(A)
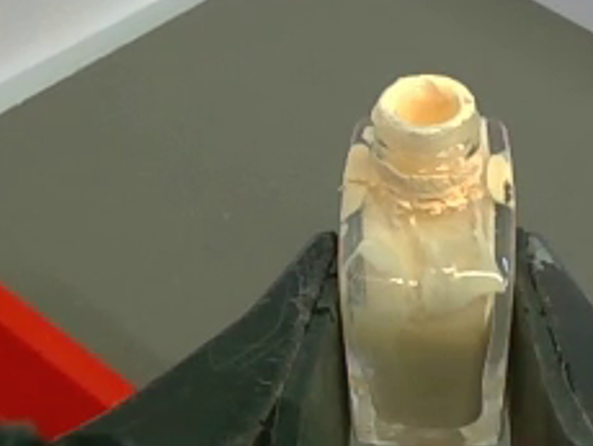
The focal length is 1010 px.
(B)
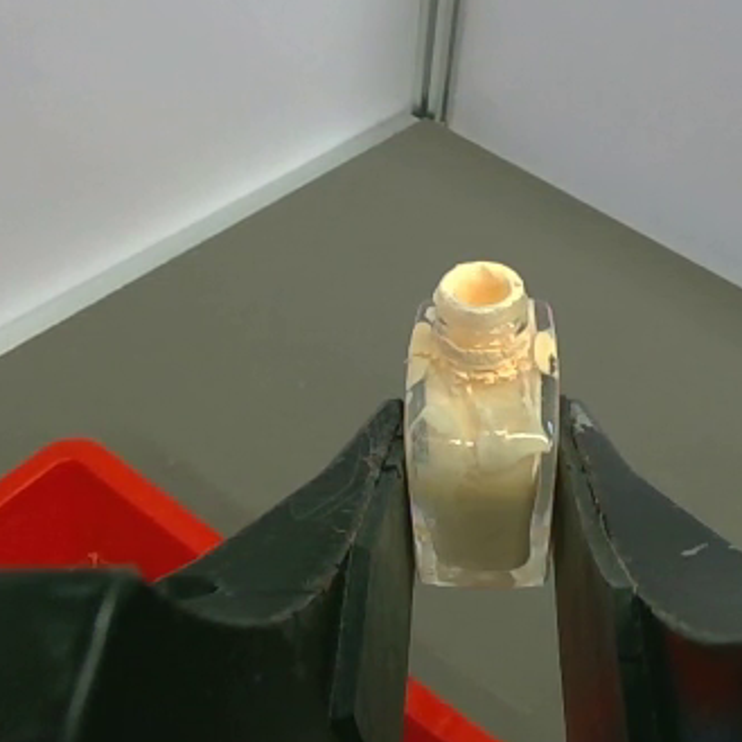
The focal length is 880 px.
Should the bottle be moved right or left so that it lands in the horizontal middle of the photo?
left

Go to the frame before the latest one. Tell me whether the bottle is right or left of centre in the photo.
right

